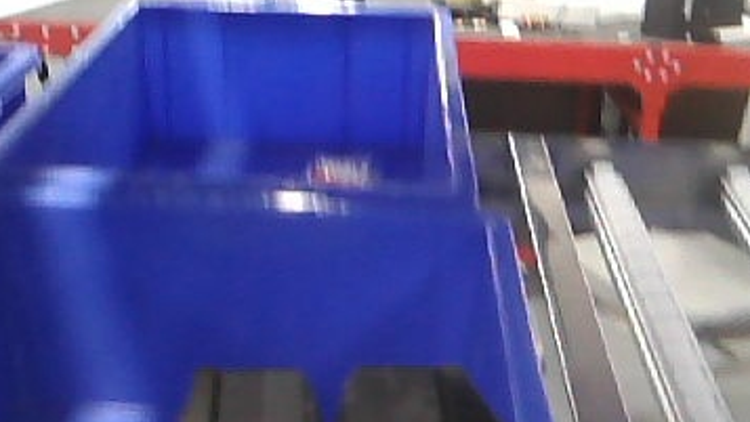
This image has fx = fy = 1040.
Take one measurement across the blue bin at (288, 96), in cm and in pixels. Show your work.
Physical span ≈ 33.6 cm
Edges: (52, 87), (462, 104)
Span in the image = √((462 − 52)² + (104 − 87)²) = 410 px
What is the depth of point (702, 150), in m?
1.138
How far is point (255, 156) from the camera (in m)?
1.103
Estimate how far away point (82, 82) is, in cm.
90.9
